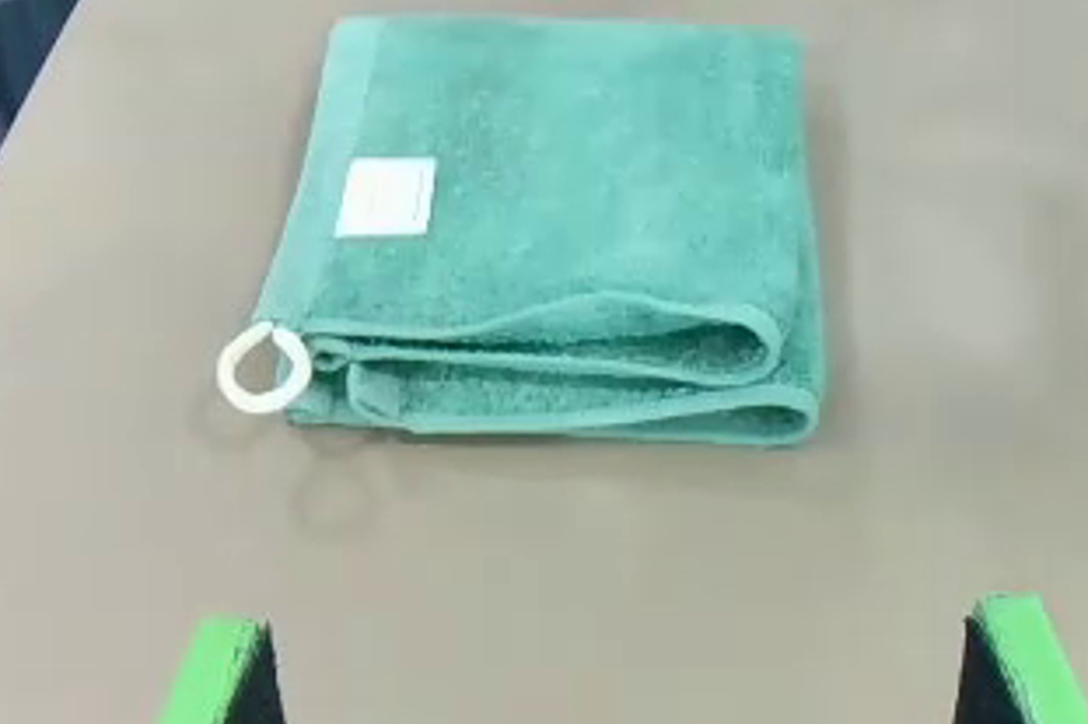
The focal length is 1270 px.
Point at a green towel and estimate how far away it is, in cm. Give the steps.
Pixel: (610, 267)
Edge pixels: (288, 219), (812, 237)
Span in the image = √((812 - 288)² + (237 - 219)²) = 524 px
Actual span ≈ 18.0 cm
Depth = focal length · actual span / span in the image = 1270 · 18.0 / 524 = 43.6 cm
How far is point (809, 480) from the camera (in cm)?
39.5
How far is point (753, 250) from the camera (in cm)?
42.3
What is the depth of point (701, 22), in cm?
52.8
